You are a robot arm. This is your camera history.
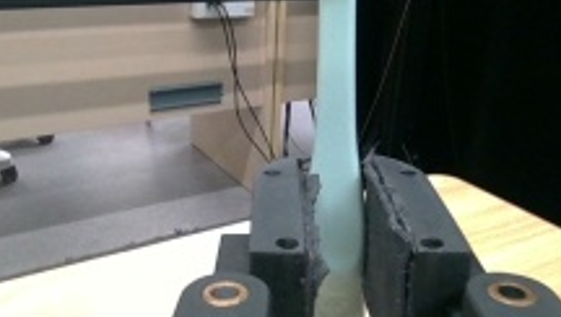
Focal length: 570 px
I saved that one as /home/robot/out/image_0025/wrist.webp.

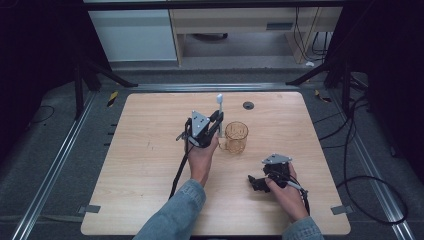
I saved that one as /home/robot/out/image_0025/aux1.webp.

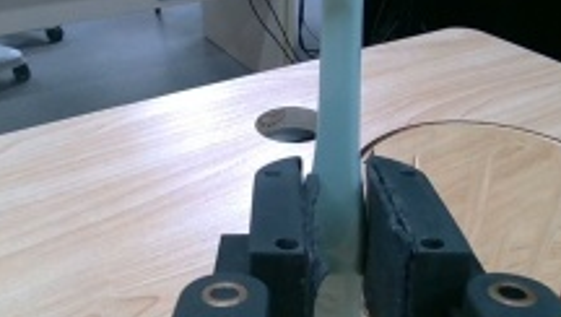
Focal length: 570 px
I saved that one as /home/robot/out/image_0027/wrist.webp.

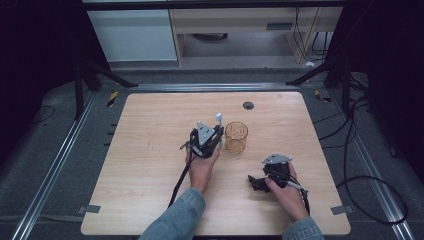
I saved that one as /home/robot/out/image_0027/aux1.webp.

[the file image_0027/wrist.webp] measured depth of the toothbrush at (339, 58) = 9.8 cm.
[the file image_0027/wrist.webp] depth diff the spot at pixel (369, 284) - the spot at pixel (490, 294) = 2.5 cm.
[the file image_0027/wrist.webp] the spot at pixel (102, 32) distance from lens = 223.3 cm.
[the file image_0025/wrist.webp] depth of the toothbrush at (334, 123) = 10.8 cm.
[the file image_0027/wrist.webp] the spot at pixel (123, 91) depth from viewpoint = 178.5 cm.
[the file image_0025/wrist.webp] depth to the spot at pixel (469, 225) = 48.3 cm.
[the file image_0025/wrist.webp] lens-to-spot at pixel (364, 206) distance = 10.7 cm.
